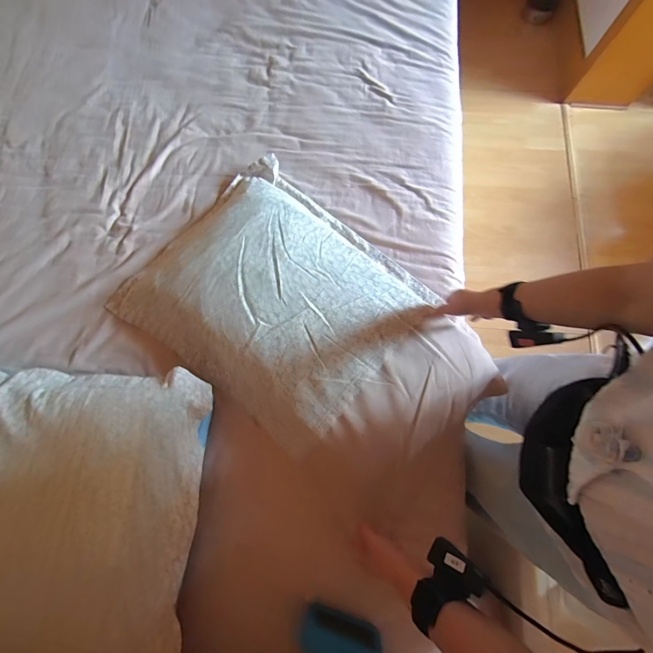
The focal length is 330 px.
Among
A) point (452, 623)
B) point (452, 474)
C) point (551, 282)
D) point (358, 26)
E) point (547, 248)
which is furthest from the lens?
point (547, 248)

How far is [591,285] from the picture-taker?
0.382m

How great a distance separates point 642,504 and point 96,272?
973 millimetres

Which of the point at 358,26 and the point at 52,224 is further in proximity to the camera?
the point at 358,26

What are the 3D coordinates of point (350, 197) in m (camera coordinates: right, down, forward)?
(0.061, -0.321, 0.812)

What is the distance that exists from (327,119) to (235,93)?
10.36 inches

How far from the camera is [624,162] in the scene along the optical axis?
1327mm

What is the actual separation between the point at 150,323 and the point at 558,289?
0.749 meters

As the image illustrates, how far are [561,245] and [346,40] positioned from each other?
3.430 feet

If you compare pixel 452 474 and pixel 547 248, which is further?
pixel 547 248

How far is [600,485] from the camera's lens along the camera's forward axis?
0.881ft

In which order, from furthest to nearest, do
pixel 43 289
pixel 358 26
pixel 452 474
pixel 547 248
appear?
pixel 547 248 > pixel 358 26 > pixel 43 289 > pixel 452 474

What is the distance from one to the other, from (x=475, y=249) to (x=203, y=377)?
3.714 ft

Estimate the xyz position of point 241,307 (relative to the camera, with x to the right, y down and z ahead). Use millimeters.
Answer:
(-172, -38, 662)

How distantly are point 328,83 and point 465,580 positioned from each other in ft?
3.542

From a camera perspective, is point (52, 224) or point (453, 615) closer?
point (453, 615)

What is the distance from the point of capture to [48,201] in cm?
80.2

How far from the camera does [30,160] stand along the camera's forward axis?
823mm

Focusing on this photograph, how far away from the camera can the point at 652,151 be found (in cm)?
132.8

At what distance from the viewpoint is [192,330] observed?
0.699 metres

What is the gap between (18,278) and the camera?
30.28 inches

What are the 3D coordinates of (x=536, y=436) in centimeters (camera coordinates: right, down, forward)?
(28.8, 15.1, 44.8)

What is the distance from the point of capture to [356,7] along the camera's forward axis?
2.944ft
